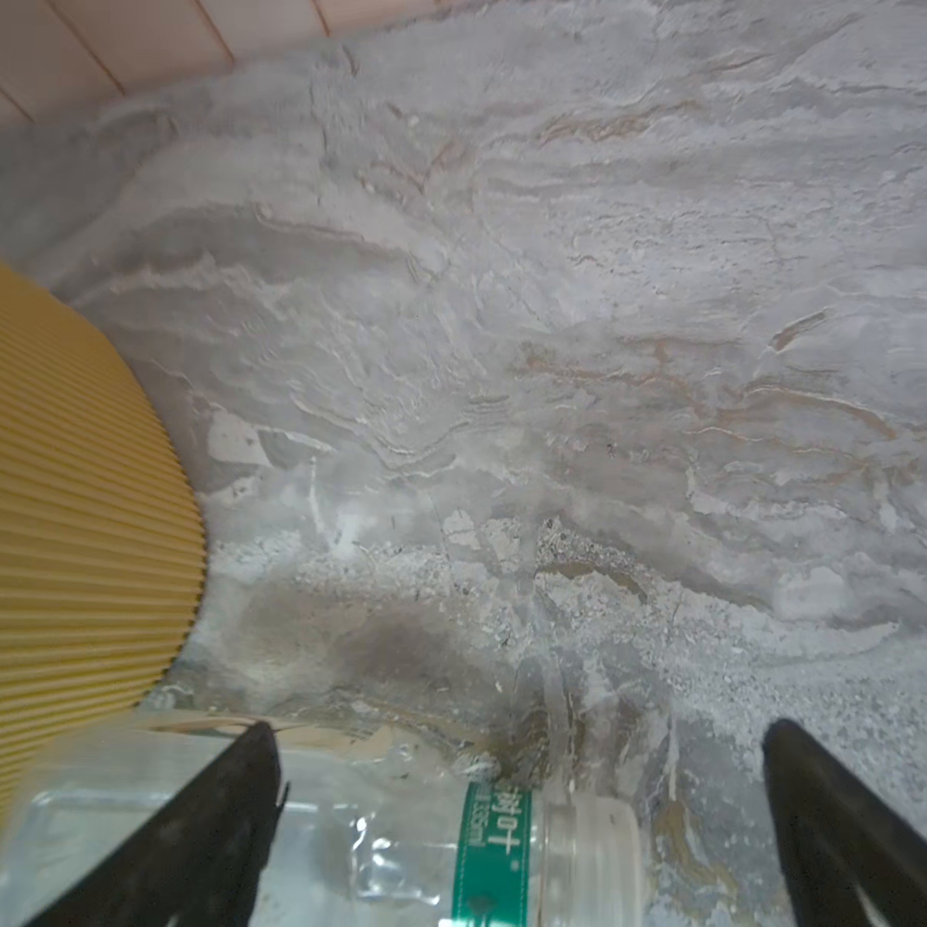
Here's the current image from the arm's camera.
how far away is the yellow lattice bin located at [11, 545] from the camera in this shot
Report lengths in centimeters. 13.9 cm
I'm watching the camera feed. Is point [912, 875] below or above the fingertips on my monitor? below
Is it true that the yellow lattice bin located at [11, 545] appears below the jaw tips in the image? no
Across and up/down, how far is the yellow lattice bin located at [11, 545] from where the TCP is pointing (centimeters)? 13.9 cm to the left; 0.6 cm up
